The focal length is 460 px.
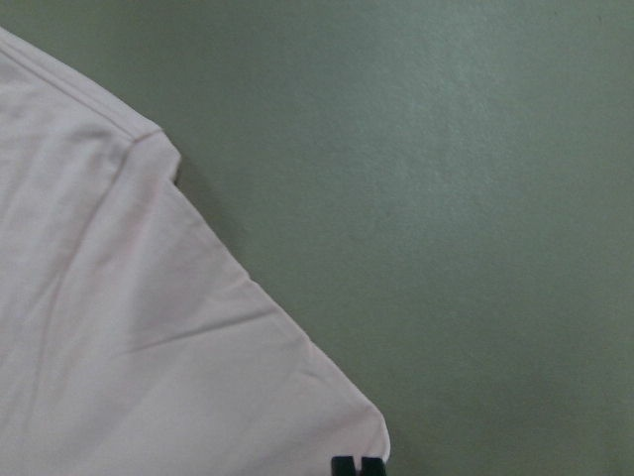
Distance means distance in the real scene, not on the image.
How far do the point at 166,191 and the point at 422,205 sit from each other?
0.366 ft

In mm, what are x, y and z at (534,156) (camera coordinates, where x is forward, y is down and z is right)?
(202, -35, 95)

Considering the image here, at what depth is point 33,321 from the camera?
19.0 cm

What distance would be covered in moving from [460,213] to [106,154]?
0.158 metres

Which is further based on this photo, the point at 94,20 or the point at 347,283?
the point at 94,20

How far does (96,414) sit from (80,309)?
0.139 feet

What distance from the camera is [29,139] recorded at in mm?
207

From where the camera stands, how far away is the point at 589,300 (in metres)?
0.189

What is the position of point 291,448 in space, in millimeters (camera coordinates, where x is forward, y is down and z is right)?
(179, 83, -10)

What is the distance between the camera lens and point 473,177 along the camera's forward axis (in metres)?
0.200

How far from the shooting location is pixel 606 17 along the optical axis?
0.215 m

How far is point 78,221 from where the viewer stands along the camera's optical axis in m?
0.199

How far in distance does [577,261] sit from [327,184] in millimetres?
110

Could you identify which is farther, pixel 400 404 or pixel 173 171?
pixel 173 171

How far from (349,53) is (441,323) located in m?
0.129

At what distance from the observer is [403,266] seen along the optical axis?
19.3cm

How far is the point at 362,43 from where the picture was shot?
21.4 cm

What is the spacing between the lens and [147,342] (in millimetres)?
188

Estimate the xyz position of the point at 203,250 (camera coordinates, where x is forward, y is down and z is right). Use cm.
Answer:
(19.5, 0.6, -4.9)
